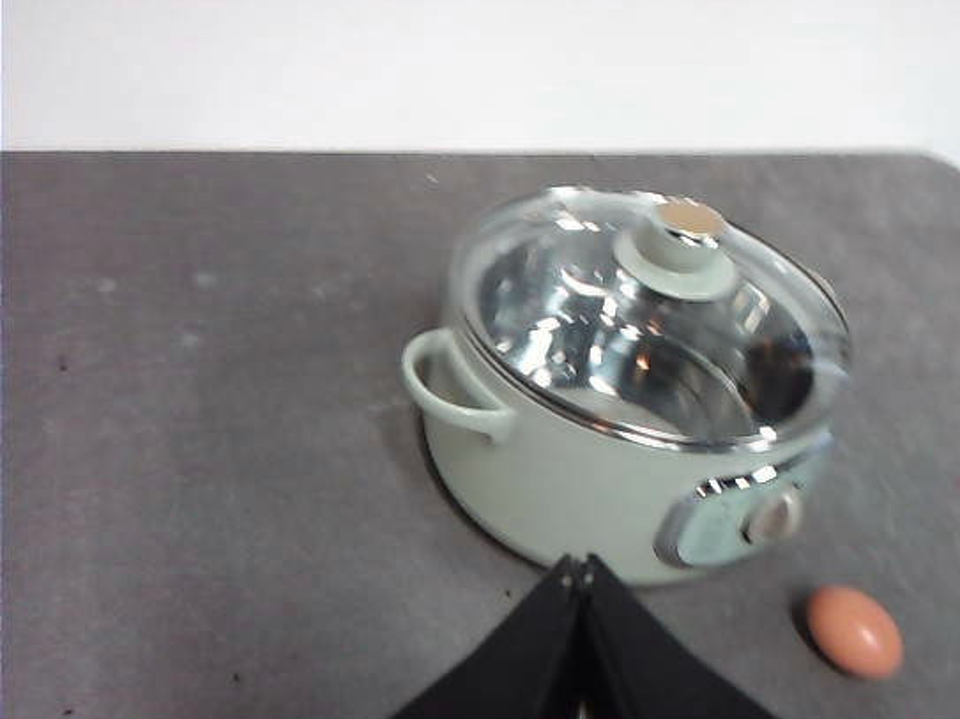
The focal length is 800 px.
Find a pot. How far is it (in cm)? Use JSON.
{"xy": [600, 437], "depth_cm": 38.0}
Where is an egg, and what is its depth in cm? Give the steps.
Pixel: (858, 631)
Opposite edges: (828, 658), (881, 606)
Span in the image = sqrt((881 - 828)^2 + (658 - 606)^2) = 74 px
Real span: about 4.5 cm
Depth = focal length * real span / span in the image = 800 * 4.5 / 74 = 48.6 cm
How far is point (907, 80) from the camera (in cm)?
104.8
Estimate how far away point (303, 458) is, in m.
0.503
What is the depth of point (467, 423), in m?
0.391
